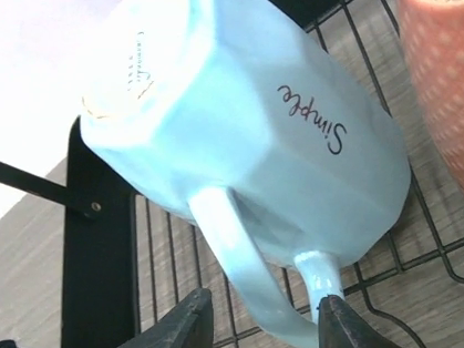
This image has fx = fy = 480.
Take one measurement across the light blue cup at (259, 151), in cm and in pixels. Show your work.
Actual span ≈ 11.6 cm
Opposite edges: (120, 6), (360, 257)
Span in the image = √((360 − 120)² + (257 − 6)²) = 347 px
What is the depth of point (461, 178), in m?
0.148
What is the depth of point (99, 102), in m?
0.132
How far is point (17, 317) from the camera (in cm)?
41.0
